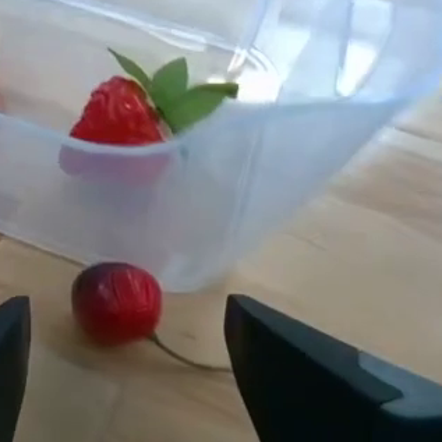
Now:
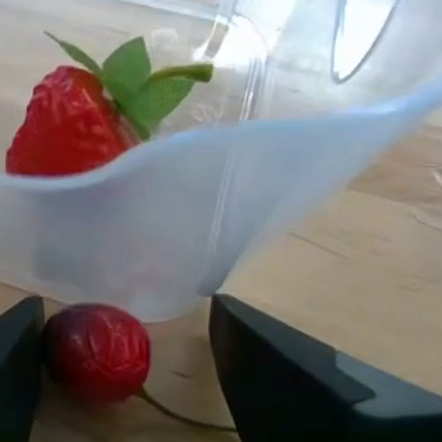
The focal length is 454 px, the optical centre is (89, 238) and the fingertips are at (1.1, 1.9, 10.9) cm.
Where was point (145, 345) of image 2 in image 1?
[159, 297]
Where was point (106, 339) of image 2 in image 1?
[127, 287]
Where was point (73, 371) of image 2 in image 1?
[95, 314]
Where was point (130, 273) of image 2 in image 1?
[157, 248]
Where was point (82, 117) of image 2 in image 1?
[132, 117]
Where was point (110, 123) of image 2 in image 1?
[153, 124]
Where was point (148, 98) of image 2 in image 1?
[185, 106]
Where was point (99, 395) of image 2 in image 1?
[117, 334]
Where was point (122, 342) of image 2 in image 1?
[140, 291]
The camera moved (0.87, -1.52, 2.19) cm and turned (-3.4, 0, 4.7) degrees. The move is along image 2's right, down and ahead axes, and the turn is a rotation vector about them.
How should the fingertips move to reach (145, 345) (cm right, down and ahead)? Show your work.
Same point in image 1: (159, 297)
Lens distortion: small
Corrected for the turn = (159, 297) rotated by (3.4, 0, -4.7) degrees = (162, 264)
Parallax in y = 264 - 345 = -81 px
Pixels from centre = 264 - 238 = 26 px
Depth = (focal length * move down - pixels from centre * move ahead) / parallax = (454 * (-1.52) - 26 * 2.19) / (-81) = (-690.08 - 56.94) / (-81) = -747.02 / (-81) = 9.2 cm
Right of the camera = (x - centre x) * depth / focal length = (145 - 89) * 9.2 / 454 = 1.1 cm
Down from the camera = (y - centre y) * depth / focal length = (345 - 238) * 9.2 / 454 = 2.2 cm
Offset = (right, down, depth) - fingertips = (1.1, 2.2, 9.2) - (1.1, 1.9, 10.9) = (0.0, 0.3, -1.7) cm
Between the fingers? yes
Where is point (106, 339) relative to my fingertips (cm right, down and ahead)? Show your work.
Same point in image 1: (127, 287)
Lens distortion: small
Corrected for the turn = (127, 287) rotated by (3.4, 0, -4.7) degrees = (130, 257)
Parallax in y = 257 - 339 = -82 px
Pixels from centre = 257 - 238 = 19 px
Depth = (focal length * move down - pixels from centre * move ahead) / parallax = (454 * (-1.52) - 19 * 2.19) / (-82) = (-690.08 - 41.61) / (-82) = -731.69 / (-82) = 8.9 cm
Right of the camera = (x - centre x) * depth / focal length = (106 - 89) * 8.9 / 454 = 0.3 cm
Down from the camera = (y - centre y) * depth / focal length = (339 - 238) * 8.9 / 454 = 2.0 cm
Offset = (right, down, depth) - fingertips = (0.3, 2.0, 8.9) - (1.1, 1.9, 10.9) = (-0.8, 0.1, -2.0) cm
Between the fingers? yes
